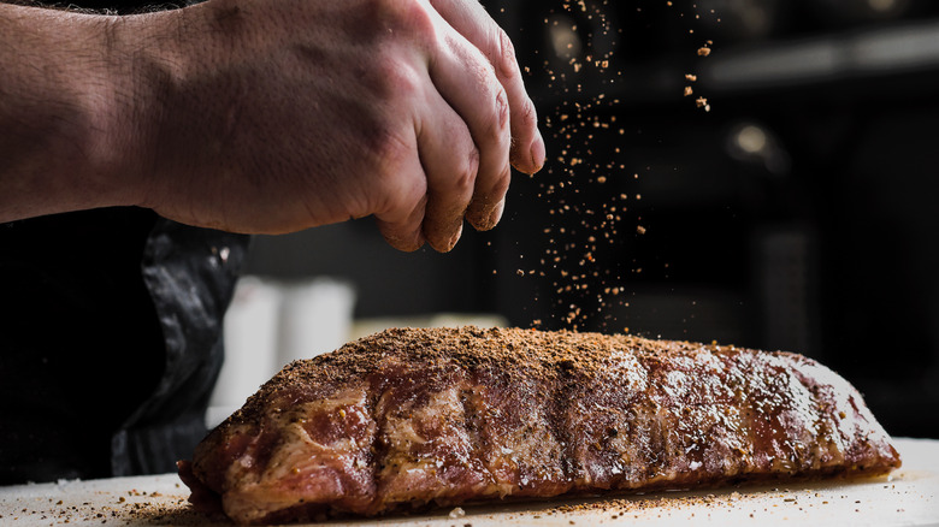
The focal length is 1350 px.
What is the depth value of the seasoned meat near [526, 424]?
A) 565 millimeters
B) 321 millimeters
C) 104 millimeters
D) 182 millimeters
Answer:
A
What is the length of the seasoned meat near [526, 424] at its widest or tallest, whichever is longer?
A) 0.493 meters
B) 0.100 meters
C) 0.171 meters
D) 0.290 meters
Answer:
D
